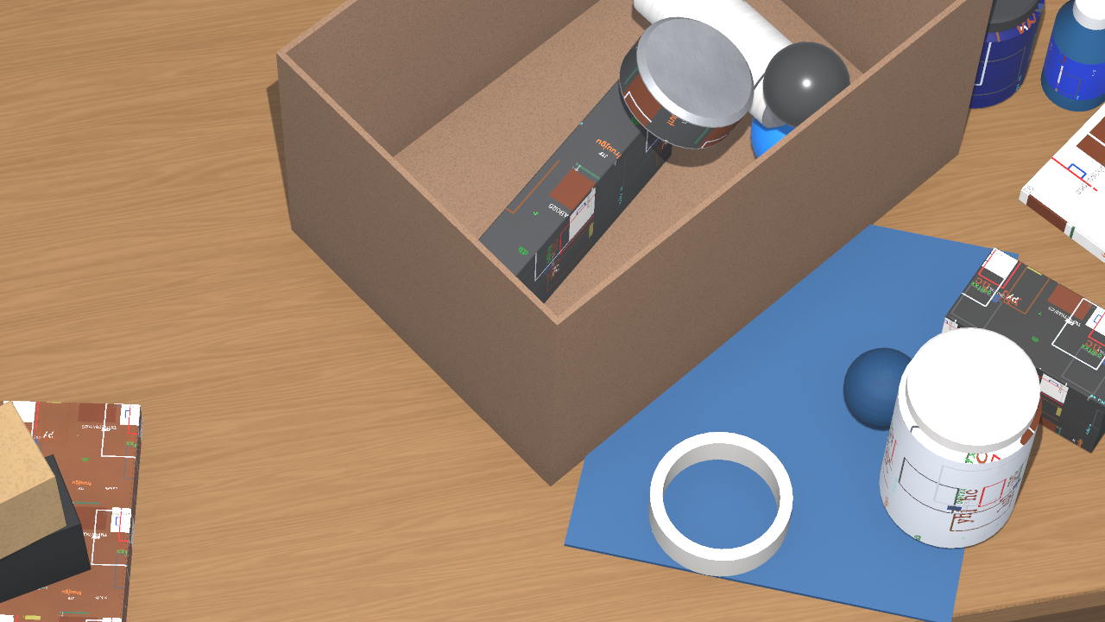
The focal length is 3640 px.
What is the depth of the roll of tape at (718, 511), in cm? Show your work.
Real size ≈ 9.6 cm
Edges: (711, 574), (729, 433)
Apparent size = √((729 - 711)² + (574 - 433)²) = 142 px
Distance from the camera = focal length × real size / apparent size = 3640 × 9.6 / 142 = 246.1 cm
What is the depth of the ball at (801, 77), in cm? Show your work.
Real size ≈ 5.5 cm
Edges: (767, 105), (834, 52)
Apparent size = √((834 - 767)² + (105 - 52)²) = 85 px
Distance from the camera = focal length × real size / apparent size = 3640 × 5.5 / 85 = 235.5 cm
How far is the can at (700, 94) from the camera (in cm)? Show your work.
Real size ≈ 8.4 cm
Edges: (636, 43), (737, 123)
Apparent size = √((737 - 636)² + (123 - 43)²) = 129 px
Distance from the camera = focal length × real size / apparent size = 3640 × 8.4 / 129 = 237.0 cm
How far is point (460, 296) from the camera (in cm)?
228.4
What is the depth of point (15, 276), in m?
2.443
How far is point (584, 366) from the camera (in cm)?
226.5
